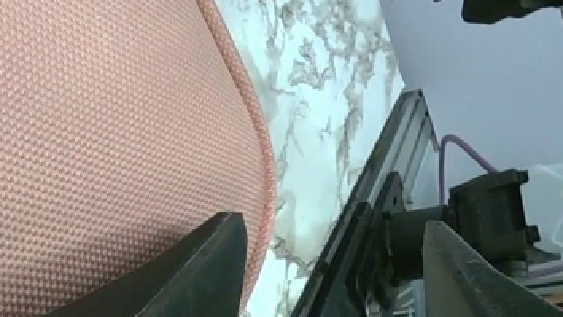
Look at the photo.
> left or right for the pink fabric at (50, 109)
left
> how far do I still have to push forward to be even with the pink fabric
~1.0 centimetres
